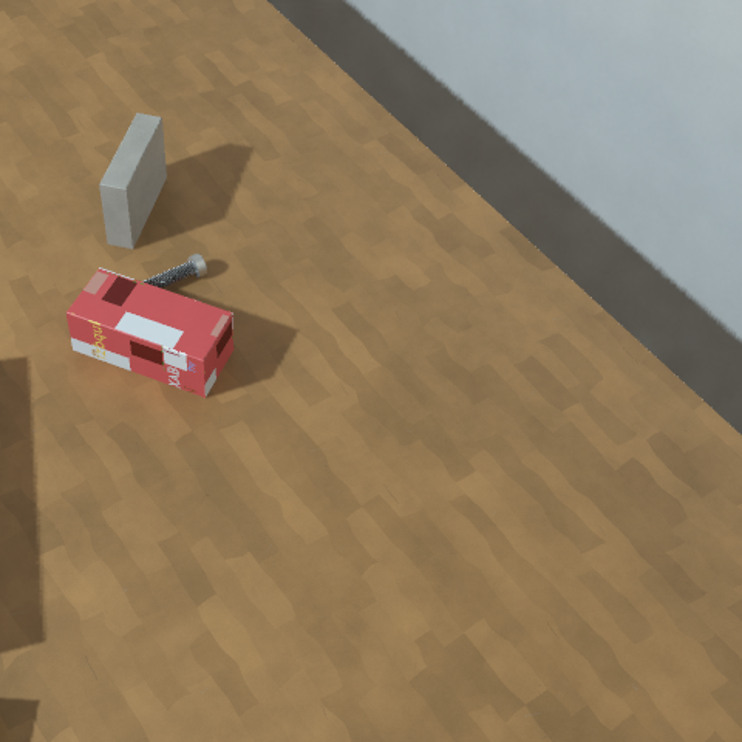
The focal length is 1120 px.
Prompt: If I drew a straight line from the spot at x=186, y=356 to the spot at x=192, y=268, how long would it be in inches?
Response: 4.7

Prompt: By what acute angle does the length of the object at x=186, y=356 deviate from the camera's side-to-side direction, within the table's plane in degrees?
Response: 20

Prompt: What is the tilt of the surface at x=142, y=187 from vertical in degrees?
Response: 0

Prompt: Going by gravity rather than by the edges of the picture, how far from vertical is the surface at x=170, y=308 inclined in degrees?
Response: 90

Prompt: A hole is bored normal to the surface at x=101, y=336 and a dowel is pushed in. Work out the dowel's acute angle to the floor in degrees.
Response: 0

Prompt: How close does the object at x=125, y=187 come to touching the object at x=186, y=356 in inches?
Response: 2.5

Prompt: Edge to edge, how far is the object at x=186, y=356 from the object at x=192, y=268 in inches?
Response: 0.3

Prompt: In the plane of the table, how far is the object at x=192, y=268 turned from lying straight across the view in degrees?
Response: 35

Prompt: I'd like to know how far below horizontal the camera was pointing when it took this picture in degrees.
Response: 51

